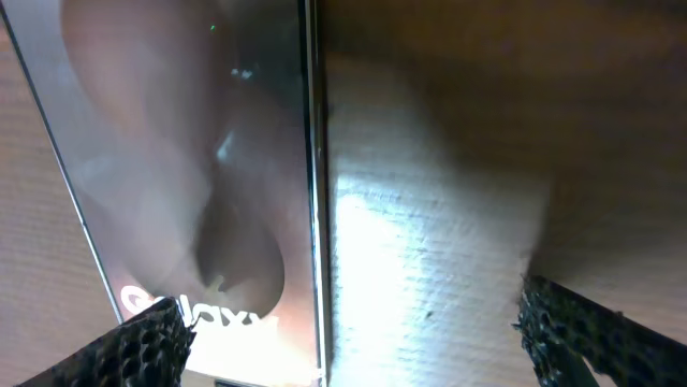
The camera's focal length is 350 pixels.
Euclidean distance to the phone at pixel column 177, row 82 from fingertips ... 0.08 metres
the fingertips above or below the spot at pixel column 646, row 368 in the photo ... above
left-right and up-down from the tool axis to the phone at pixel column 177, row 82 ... left: 0.04 metres, up: 0.06 metres
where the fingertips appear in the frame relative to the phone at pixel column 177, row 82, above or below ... below
